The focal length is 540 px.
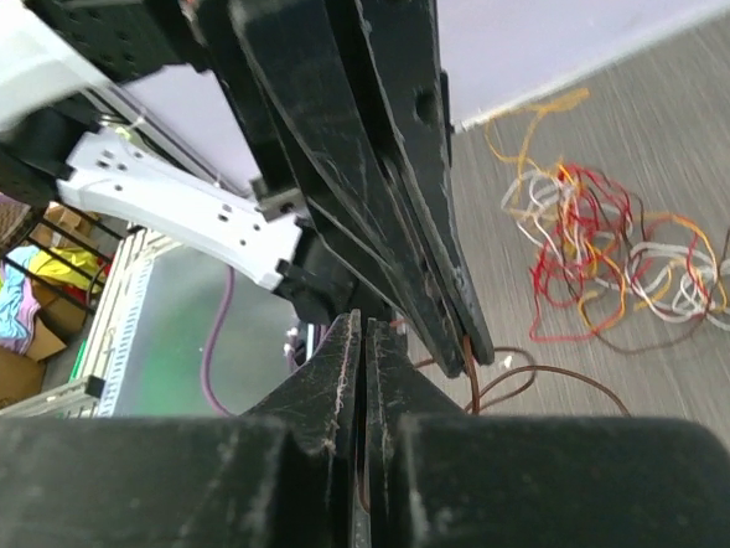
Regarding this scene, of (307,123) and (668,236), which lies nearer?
(307,123)

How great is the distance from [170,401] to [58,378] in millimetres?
2111

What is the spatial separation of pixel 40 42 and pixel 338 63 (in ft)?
0.74

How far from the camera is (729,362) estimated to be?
39.0 cm

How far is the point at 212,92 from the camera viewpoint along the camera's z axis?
2.352ft

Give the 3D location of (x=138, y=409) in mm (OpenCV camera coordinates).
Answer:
(-310, 185, 737)

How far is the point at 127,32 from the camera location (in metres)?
0.24

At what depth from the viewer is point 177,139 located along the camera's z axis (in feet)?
2.55

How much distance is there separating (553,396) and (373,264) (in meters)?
0.32

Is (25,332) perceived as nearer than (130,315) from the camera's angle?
No

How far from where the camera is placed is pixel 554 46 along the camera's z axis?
2.167 ft

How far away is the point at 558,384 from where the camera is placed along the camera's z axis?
1.477ft

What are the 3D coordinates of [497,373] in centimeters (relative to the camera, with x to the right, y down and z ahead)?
(12.0, 9.0, 48.5)

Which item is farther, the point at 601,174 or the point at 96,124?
the point at 601,174

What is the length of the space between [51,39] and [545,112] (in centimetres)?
50.8

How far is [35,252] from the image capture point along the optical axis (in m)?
2.60

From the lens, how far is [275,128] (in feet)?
0.54

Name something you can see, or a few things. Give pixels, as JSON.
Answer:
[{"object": "brown cable", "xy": [549, 368]}]
